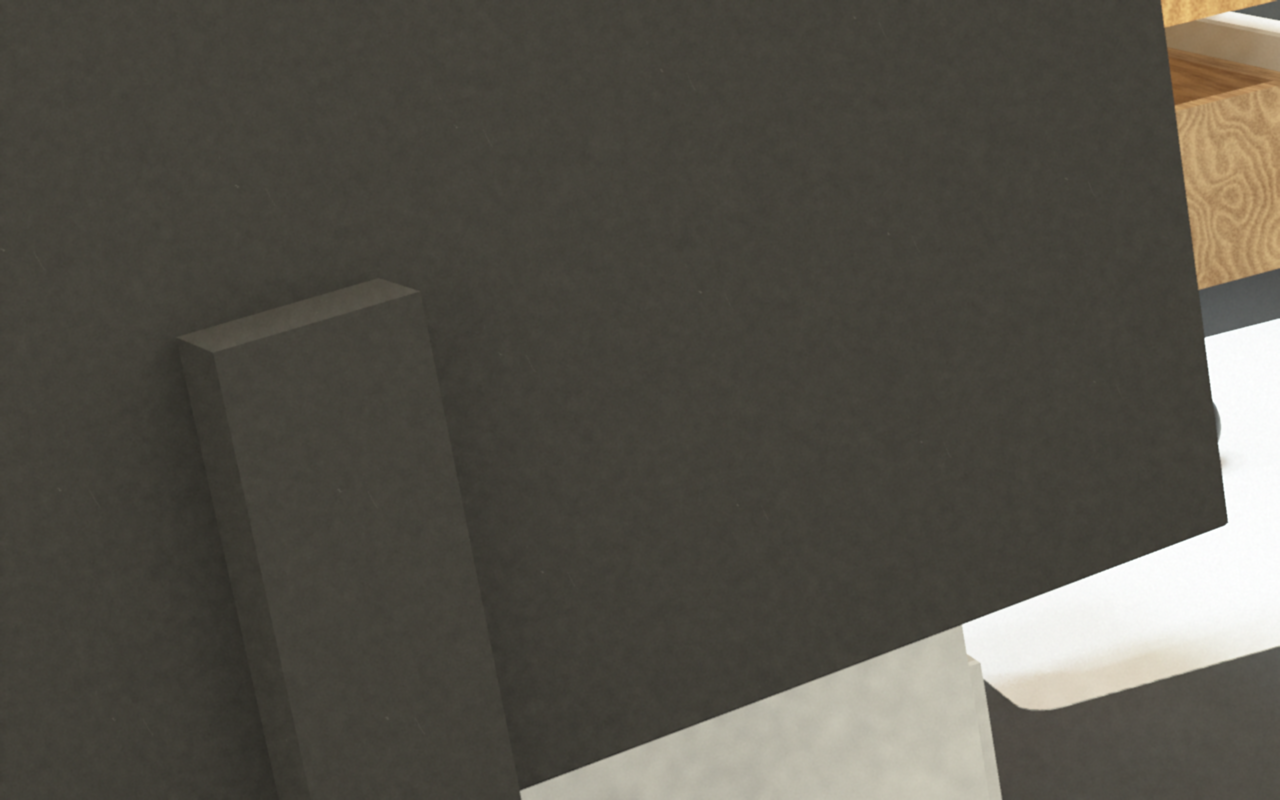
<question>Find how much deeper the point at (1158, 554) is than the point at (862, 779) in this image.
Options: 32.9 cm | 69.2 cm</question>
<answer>32.9 cm</answer>
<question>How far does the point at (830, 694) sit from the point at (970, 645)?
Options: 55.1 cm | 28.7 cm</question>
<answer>28.7 cm</answer>
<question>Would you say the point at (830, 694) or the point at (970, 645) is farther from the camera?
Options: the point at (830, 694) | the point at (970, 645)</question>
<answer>the point at (970, 645)</answer>
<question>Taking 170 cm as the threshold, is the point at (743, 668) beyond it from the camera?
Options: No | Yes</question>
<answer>No</answer>
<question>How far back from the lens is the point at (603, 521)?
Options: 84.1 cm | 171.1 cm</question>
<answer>84.1 cm</answer>
